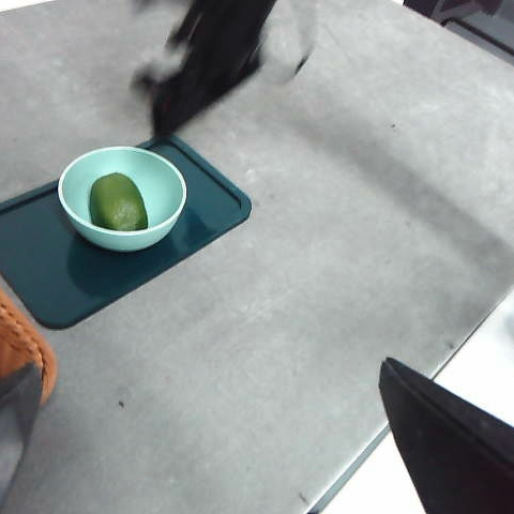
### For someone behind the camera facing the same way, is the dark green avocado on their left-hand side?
yes

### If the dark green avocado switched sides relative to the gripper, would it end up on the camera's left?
no

